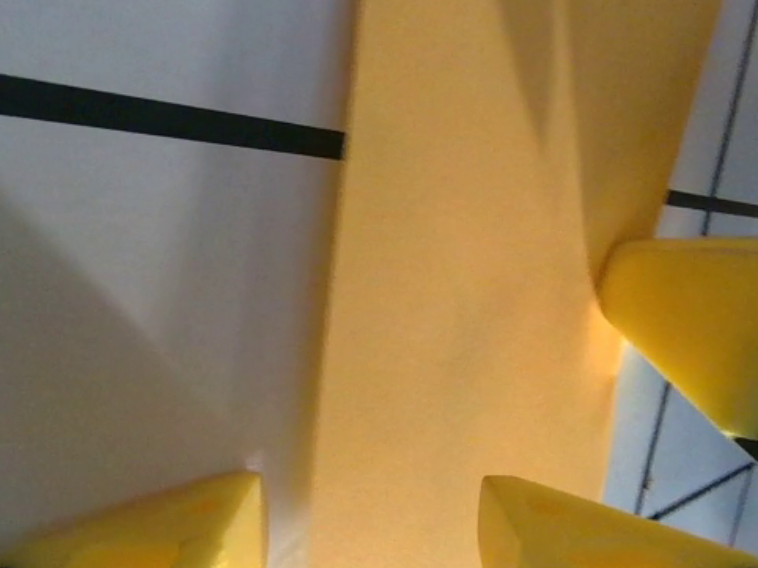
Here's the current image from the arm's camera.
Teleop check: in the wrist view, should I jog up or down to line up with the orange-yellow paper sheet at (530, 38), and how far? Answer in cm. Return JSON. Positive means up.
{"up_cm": 6.2}
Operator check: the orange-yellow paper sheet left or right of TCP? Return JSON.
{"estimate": "right"}
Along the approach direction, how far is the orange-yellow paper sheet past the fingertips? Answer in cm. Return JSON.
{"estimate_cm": 4.7}
